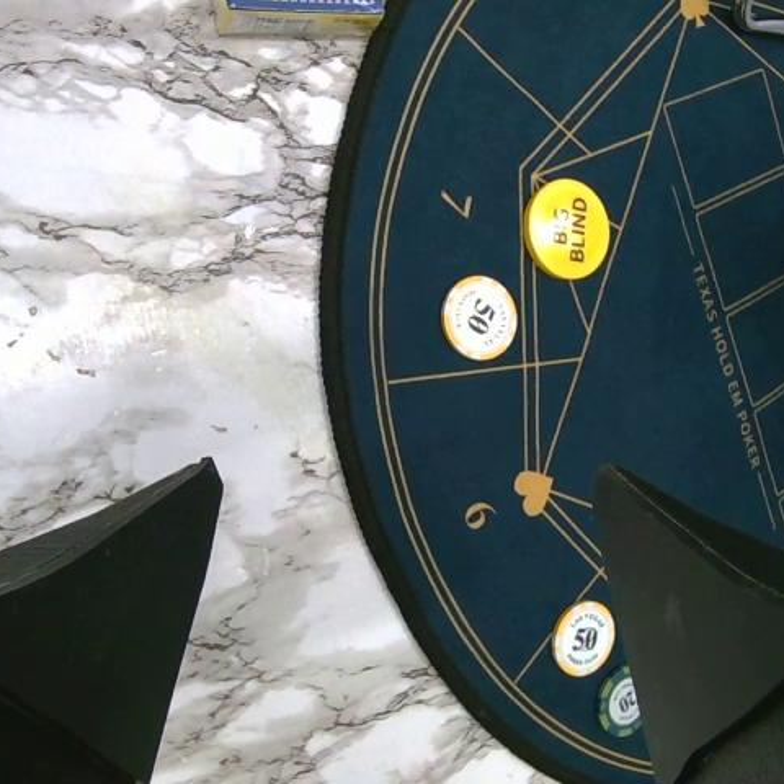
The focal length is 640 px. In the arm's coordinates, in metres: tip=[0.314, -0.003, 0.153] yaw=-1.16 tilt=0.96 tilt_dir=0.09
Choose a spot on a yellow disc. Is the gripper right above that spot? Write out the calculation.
Yellow disc: at (567, 221)
Spot straight below the gripper: (281, 449)
Error right in the image ≈ 0.140 m
Error up in the image ≈ 0.113 m
Image right, in the arm's axes = (cos(yaw), sin(yaw)) = (cos(-1.16), sin(-1.16)) = (0.399, -0.917)
Image up, in the arm's axes = (-sin(yaw), cos(yaw)) = (0.917, 0.399)
Move = error right × image right + error up × image up = 0.140 × (0.399, -0.917) + 0.113 × (0.917, 0.399) = (0.159, -0.083) m
New position = tip + move = (0.314, -0.003) + (0.159, -0.083) = (0.473, -0.086) m
Length of the move = √(0.159² + (-0.083)²) = 0.179 m
Lined up (within 0.02 m)? 0.179 ≥ 0.02, so no
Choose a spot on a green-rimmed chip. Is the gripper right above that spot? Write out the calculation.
Green-rimmed chip: at (618, 703)
Spot straight below the gripper: (281, 449)
Error right in the image ≈ 0.188 m
Error up in the image ≈ -0.145 m
Image right, in the arm's axes = (cos(yaw), sin(yaw)) = (cos(-1.16), sin(-1.16)) = (0.399, -0.917)
Image up, in the arm's axes = (-sin(yaw), cos(yaw)) = (0.917, 0.399)
Move = error right × image right + error up × image up = 0.188 × (0.399, -0.917) + (-0.145) × (0.917, 0.399) = (-0.058, -0.230) m
New position = tip + move = (0.314, -0.003) + (-0.058, -0.230) = (0.256, -0.233) m
Length of the move = √((-0.058)² + (-0.230)²) = 0.237 m
Lined up (within 0.02 m)? 0.237 ≥ 0.02, so no
